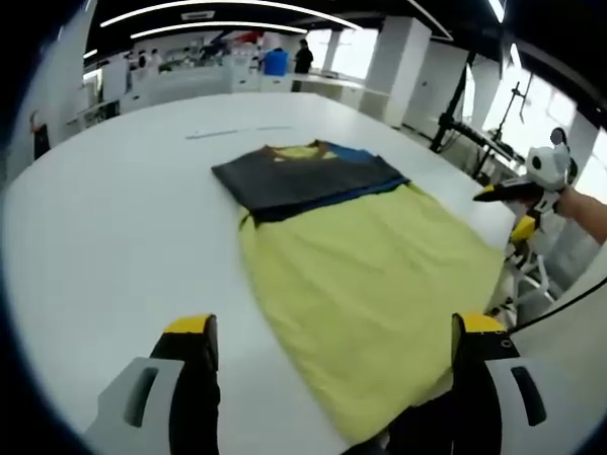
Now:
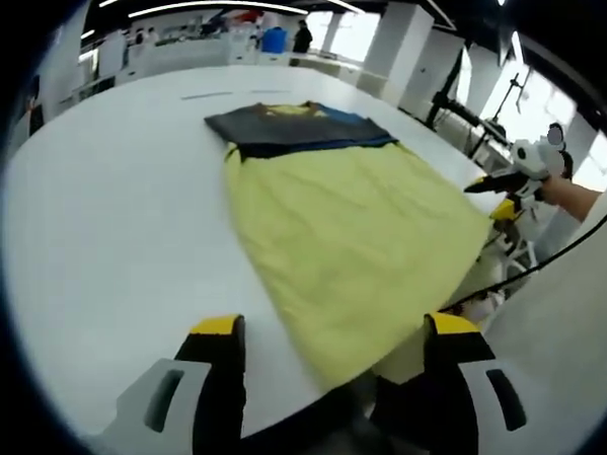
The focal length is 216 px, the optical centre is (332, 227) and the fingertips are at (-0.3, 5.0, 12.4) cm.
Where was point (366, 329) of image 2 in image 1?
[384, 393]
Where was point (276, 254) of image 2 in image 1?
[302, 335]
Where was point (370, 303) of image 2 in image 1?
[388, 369]
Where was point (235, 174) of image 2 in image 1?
[251, 246]
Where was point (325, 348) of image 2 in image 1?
[349, 413]
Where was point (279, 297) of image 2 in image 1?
[309, 376]
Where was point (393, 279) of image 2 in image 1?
[407, 342]
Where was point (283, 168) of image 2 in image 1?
[297, 232]
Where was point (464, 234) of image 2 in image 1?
[477, 277]
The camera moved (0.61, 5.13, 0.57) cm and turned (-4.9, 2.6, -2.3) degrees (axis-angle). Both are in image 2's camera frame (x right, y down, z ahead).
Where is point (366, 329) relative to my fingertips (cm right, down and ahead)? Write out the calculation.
In image 1: (384, 393)
Lens distortion: too large to triangulate
Depth by eye ≈ 13.9 cm
Right of the camera ≈ 2.4 cm
Down from the camera ≈ 7.2 cm
Offset = (right, down, depth) - fingertips = (2.4, 7.2, 13.9) - (-0.3, 5.0, 12.4) = (2.7, 2.2, 1.5) cm
Between the fingers? no
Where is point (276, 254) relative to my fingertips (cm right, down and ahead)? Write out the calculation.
In image 1: (302, 335)
Lens distortion: too large to triangulate
Depth by eye ≈ 16.0 cm
Right of the camera ≈ -4.3 cm
Down from the camera ≈ 2.1 cm
Offset = (right, down, depth) - fingertips = (-4.3, 2.1, 16.0) - (-0.3, 5.0, 12.4) = (-4.0, -2.9, 3.6) cm
Between the fingers? no
